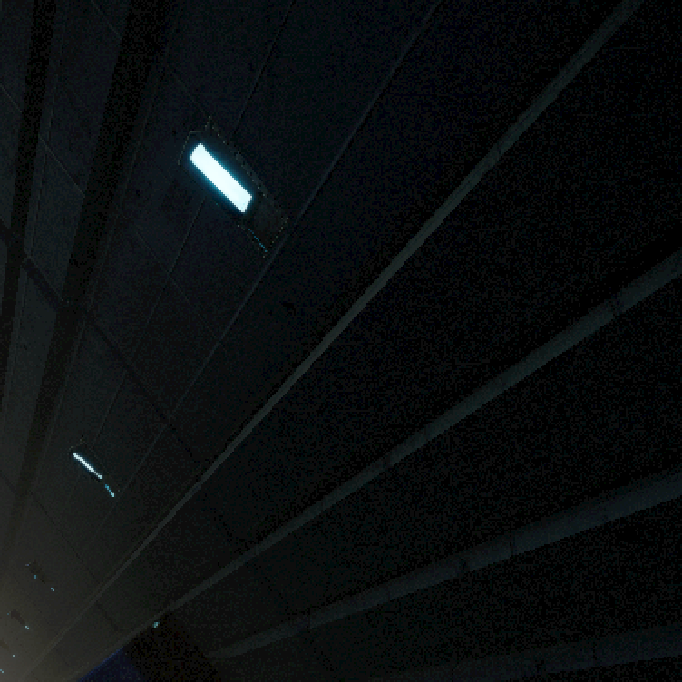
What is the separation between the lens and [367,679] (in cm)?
545

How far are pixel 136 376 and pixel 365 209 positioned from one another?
12.5 ft

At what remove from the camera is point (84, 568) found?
10.7 meters

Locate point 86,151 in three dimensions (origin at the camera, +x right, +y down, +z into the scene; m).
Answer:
(-2.09, -1.50, 5.18)

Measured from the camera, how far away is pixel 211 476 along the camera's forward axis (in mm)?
5845

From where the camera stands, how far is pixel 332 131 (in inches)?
149

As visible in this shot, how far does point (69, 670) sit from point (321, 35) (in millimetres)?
16922

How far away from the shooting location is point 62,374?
7.79m

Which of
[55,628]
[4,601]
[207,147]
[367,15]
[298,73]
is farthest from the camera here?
[4,601]

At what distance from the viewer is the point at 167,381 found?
6.14 m

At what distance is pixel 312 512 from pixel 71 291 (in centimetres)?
355

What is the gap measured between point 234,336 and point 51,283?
2619mm

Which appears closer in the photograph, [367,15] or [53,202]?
[367,15]

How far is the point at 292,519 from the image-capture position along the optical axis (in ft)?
17.5

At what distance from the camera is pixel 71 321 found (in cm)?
685

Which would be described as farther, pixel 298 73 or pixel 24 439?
pixel 24 439

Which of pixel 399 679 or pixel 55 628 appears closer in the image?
pixel 399 679

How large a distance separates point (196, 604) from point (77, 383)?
3.28 m

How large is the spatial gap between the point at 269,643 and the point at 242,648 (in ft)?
2.93

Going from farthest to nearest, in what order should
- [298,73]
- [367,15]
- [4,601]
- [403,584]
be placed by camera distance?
[4,601] → [403,584] → [298,73] → [367,15]

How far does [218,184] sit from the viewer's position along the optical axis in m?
4.40

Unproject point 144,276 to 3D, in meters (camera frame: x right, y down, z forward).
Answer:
(-1.84, -0.56, 5.70)

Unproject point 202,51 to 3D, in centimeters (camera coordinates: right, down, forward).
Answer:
(-91, -188, 426)
